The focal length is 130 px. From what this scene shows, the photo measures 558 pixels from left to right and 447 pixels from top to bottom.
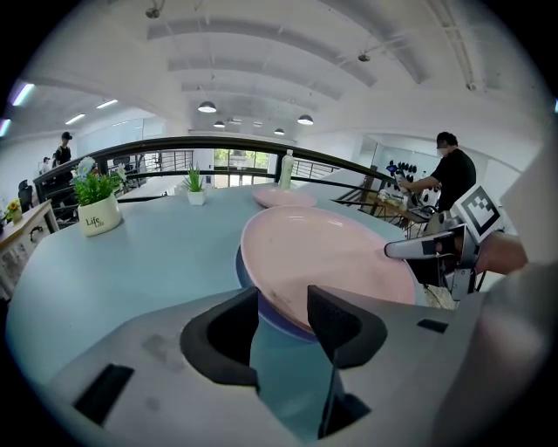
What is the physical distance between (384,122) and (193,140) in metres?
4.22

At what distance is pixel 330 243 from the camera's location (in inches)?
9.51

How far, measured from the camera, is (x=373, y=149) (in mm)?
4122

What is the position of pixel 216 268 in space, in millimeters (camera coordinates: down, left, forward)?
(71, 102, 188)

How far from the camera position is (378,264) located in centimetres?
19.8

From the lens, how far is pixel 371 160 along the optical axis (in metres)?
4.28

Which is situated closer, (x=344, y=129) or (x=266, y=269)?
(x=266, y=269)

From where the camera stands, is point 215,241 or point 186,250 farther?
point 215,241

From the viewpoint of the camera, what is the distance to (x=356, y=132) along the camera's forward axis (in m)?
3.35

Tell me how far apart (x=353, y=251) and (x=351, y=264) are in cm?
3.2

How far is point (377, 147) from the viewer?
3.97 metres

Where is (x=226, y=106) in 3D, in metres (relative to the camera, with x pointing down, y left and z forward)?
(-4.915, 2.360, 4.263)

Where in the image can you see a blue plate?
(261, 311)

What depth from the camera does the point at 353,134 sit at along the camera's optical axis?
11.516ft

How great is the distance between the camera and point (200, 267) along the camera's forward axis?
181 millimetres

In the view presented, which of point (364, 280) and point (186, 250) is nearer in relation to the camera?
point (364, 280)

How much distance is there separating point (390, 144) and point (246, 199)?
564.2cm

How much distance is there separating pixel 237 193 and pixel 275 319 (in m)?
0.53
